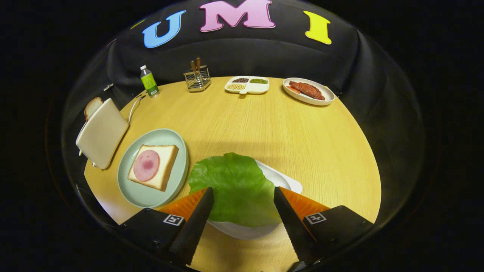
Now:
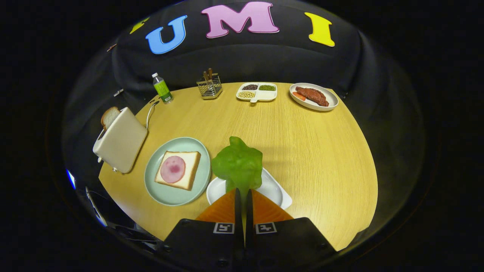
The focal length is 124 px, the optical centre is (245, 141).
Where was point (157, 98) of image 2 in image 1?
[144, 92]
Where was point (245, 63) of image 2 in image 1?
[237, 57]
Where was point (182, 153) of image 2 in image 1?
[158, 147]
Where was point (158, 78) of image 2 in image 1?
[146, 70]
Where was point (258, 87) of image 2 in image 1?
[248, 80]
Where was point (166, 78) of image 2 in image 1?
[155, 72]
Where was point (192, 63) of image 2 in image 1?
[183, 56]
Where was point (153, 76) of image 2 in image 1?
[141, 69]
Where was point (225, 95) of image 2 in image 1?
[213, 87]
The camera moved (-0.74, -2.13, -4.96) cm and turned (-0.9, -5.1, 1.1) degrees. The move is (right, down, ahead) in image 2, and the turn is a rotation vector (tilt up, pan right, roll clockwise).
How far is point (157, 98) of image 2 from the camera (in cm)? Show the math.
In image 1: (144, 92)
Lens distortion: too large to triangulate
Depth by eye ≈ 69.5 cm
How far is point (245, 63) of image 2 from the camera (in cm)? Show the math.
In image 1: (237, 57)
Lens distortion: too large to triangulate
Depth by eye ≈ 52.5 cm
